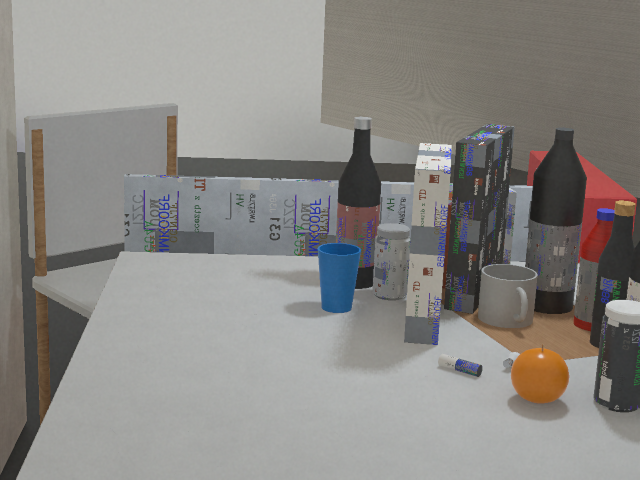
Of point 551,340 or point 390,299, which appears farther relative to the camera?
point 390,299

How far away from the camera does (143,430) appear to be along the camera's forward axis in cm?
141.7

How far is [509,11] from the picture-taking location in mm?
6214

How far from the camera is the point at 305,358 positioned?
1671mm

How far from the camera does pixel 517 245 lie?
2343 millimetres

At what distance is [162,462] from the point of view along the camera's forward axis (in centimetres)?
133.7

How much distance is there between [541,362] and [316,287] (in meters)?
0.575

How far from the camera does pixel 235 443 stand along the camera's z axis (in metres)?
1.393

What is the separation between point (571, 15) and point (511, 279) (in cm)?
432.5

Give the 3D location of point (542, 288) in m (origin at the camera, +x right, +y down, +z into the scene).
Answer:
(0.378, 0.082, 1.898)

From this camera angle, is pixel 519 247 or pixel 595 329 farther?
pixel 519 247

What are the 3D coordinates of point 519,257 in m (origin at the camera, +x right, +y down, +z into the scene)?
(0.419, 0.037, 2.350)

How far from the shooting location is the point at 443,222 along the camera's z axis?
168.9 cm

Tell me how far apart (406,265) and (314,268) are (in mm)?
234

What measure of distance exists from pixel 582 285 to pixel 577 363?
0.584 feet

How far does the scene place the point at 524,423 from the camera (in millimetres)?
1482

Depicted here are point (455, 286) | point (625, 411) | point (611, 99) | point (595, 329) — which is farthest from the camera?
point (611, 99)

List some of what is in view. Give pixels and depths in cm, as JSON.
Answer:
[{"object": "mug", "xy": [507, 295], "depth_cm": 181.6}, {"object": "jar", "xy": [619, 358], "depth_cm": 150.3}]
